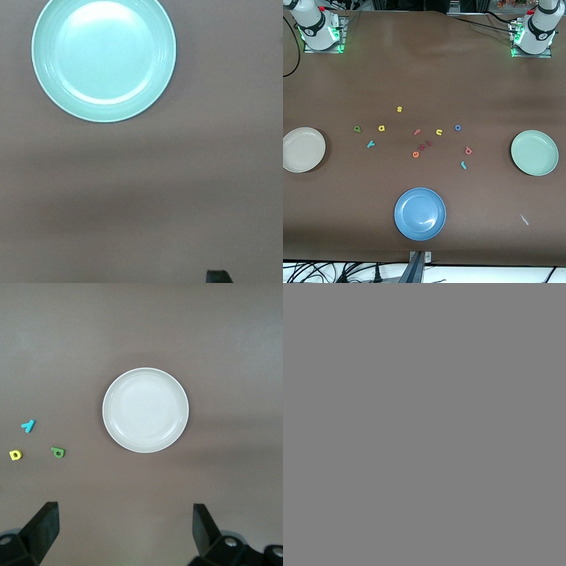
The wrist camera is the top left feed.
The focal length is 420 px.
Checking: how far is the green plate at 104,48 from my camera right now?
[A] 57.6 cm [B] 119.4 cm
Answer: A
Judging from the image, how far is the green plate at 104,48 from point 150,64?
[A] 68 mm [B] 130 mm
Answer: A
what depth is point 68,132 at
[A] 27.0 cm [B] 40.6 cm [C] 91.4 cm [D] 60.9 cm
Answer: D
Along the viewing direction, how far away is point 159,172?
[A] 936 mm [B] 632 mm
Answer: B
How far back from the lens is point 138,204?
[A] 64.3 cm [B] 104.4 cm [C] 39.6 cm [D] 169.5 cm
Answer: A
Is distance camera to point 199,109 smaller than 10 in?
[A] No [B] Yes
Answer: A
